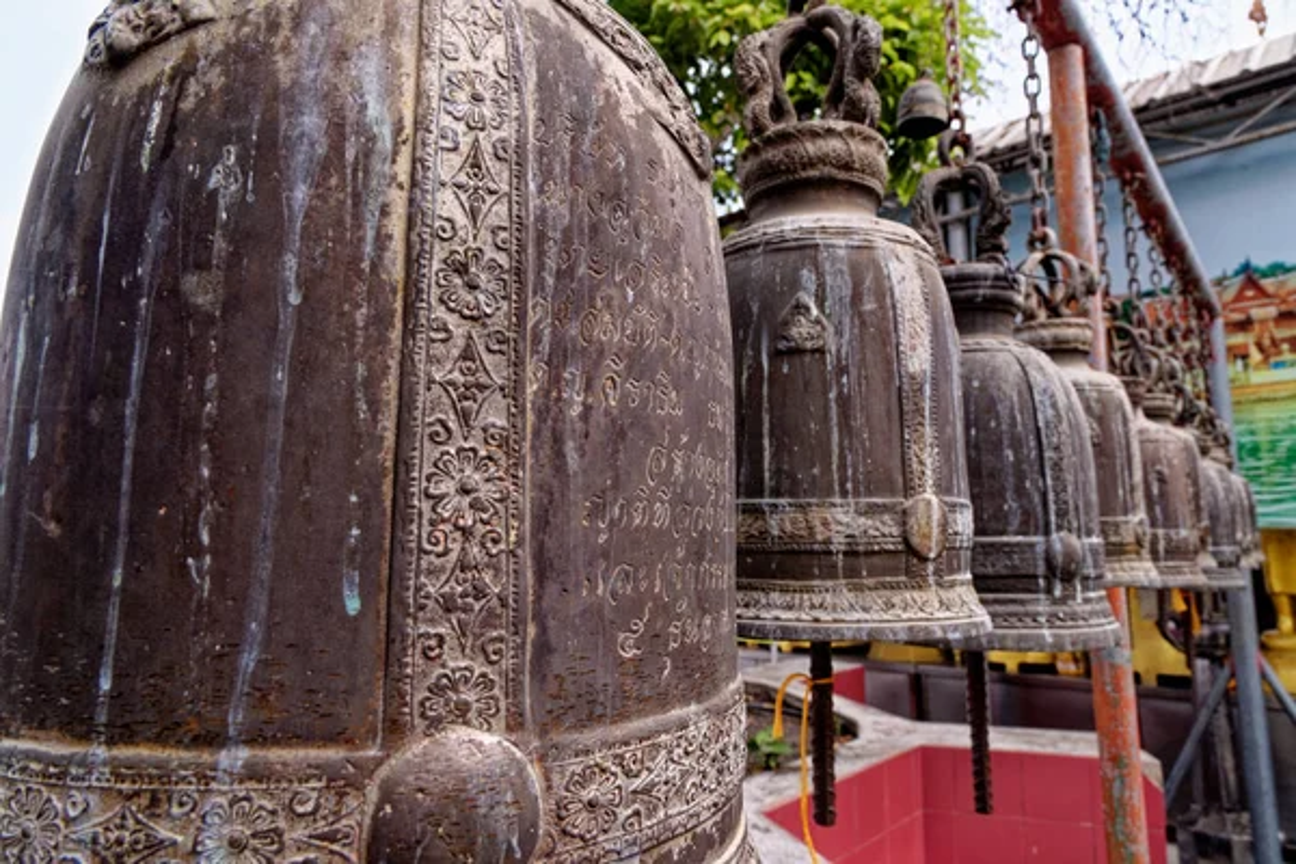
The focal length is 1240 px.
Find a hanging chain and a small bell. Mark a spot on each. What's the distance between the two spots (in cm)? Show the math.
Hanging chain: at (1100, 199), depth ~ 232.7 cm
Small bell: at (1018, 448), depth ~ 145.6 cm
Gap across the image ~ 61.4 cm
Depth gap = 232.7 - 145.6 = 87.1 cm
Total distance = sqrt(gap across the image**2 + depth gap**2) = sqrt(61.4**2 + 87.1**2) = 106.6 cm
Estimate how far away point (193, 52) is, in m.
0.89
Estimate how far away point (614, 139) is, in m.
0.92
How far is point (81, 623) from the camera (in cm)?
83.9
